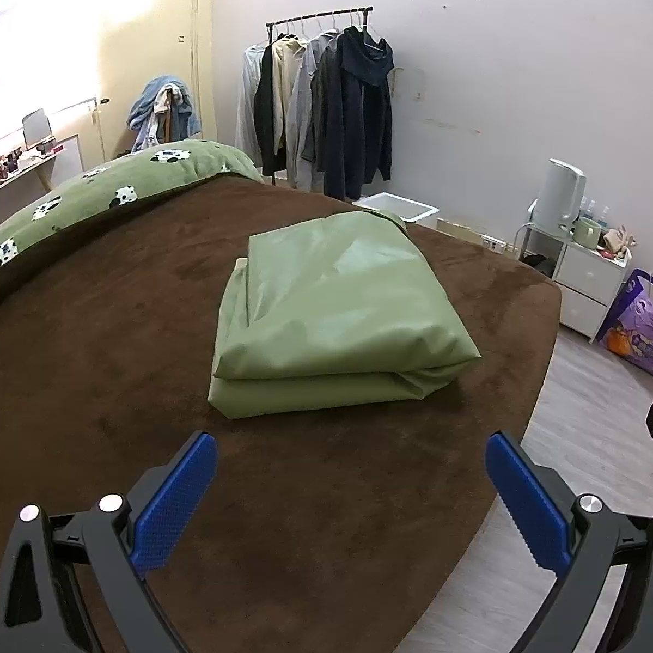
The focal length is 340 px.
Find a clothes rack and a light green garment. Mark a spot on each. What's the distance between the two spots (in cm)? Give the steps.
Clothes rack: pixel (329, 110), depth ≈ 105.5 cm
Light green garment: pixel (340, 312), depth ≈ 32.6 cm
Offset across the image ≈ 84.5 cm
Depth offset = 105.5 - 32.6 = 72.9 cm
Distance = √(offset across the image² + depth offset²) = √(84.5² + 72.9²) = 111.6 cm
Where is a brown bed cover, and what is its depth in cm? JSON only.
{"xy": [73, 361], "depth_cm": 37.3}
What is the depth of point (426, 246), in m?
0.567
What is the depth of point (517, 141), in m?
1.060
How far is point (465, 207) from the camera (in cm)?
138.4
